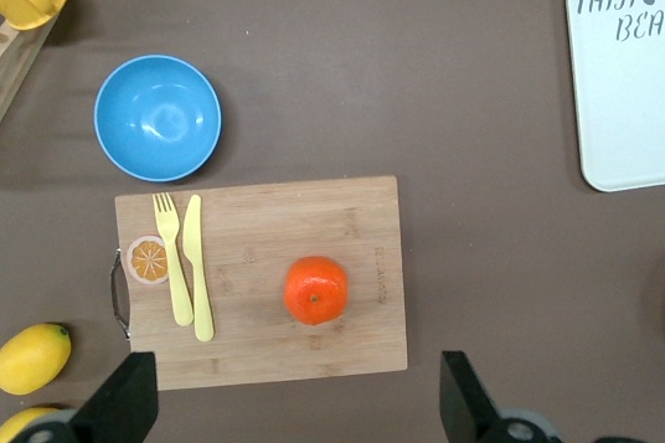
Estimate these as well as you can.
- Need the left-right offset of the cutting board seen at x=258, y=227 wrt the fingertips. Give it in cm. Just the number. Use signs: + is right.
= -7.4
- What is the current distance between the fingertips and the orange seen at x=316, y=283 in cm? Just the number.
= 35.1
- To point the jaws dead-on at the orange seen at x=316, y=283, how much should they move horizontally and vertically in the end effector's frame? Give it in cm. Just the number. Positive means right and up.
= (-0.4, -7.8)
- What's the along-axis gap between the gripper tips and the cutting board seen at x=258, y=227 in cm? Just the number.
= 39.8
